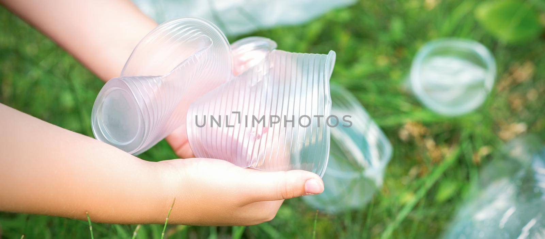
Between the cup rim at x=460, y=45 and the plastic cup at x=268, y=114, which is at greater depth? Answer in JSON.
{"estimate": "cup rim"}
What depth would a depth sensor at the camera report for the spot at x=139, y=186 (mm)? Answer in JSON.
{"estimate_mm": 238}
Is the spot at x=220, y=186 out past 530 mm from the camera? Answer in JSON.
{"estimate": false}
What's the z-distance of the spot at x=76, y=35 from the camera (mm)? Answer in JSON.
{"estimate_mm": 318}
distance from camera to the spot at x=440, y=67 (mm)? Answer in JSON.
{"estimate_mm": 547}
